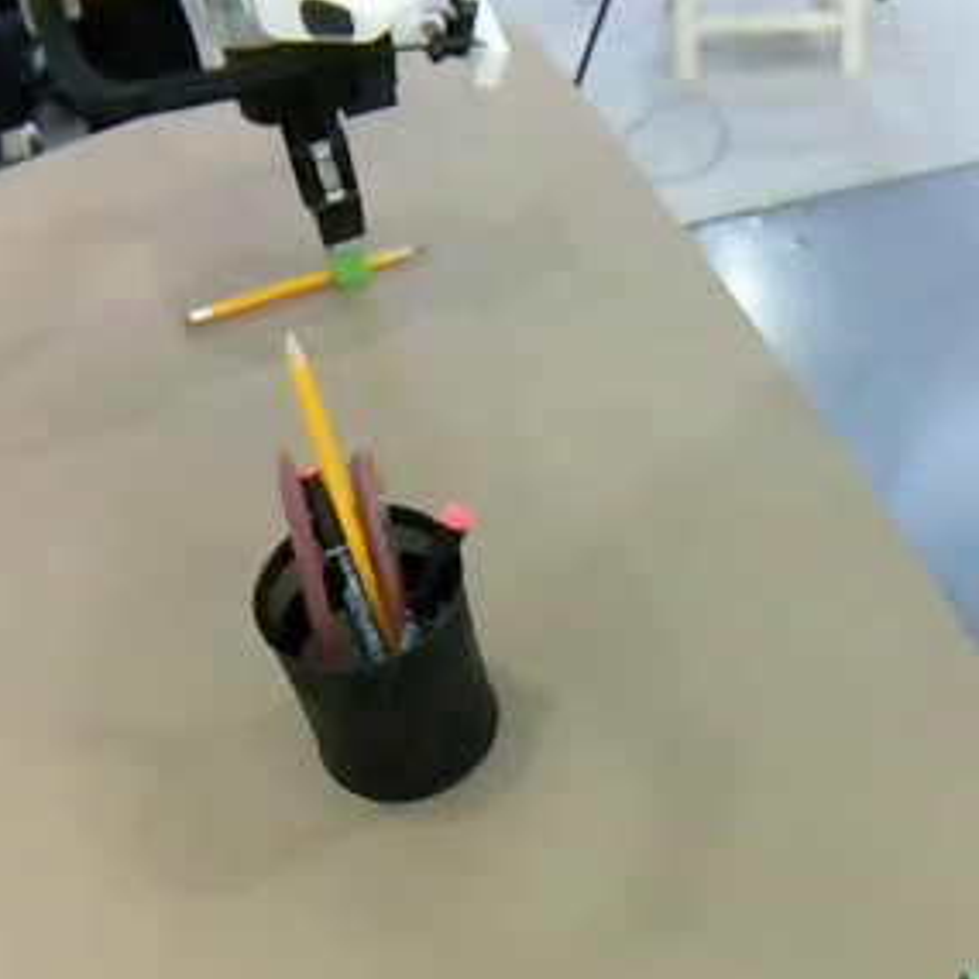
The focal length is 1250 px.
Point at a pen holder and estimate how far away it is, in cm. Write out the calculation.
Position in the image: (403, 729)
Edge pixels: (297, 689), (473, 631)
Span in the image = sqrt((473 - 297)^2 + (689 - 631)^2) = 185 px
Physical span ≈ 7.2 cm
Depth = focal length * physical span / span in the image = 1250 * 7.2 / 185 = 48.6 cm
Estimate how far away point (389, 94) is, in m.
0.65
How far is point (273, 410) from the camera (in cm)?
68.5
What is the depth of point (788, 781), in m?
0.52
